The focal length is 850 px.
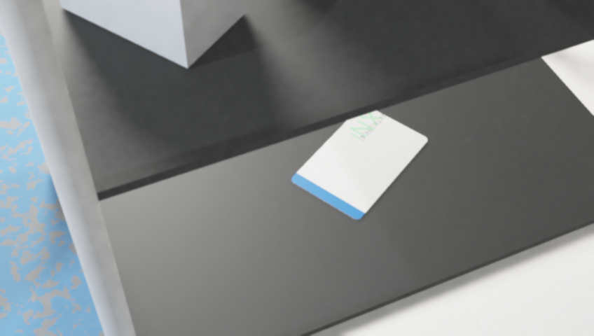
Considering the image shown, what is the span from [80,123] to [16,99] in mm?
285

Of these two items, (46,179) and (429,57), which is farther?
(46,179)

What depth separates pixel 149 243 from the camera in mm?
523

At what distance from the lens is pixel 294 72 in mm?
366

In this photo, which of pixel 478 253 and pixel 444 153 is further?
pixel 444 153

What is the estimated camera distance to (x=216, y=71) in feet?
1.20

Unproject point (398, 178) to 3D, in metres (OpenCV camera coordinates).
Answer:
(0.066, 0.007, 0.558)

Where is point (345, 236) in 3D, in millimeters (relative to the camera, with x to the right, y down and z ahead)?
(30, 42, 529)

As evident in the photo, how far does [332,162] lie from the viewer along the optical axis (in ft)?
1.85

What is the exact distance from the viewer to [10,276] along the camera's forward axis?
0.51 metres

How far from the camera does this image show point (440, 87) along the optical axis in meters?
0.37

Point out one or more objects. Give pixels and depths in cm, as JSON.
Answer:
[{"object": "card", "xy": [359, 162], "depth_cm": 56.5}]

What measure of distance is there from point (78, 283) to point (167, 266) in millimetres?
54

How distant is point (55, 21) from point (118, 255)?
179 millimetres

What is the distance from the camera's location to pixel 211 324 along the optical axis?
488 mm

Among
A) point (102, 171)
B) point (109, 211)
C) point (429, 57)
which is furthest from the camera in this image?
point (109, 211)

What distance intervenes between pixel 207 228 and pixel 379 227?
4.22 inches

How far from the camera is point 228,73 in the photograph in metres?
0.36
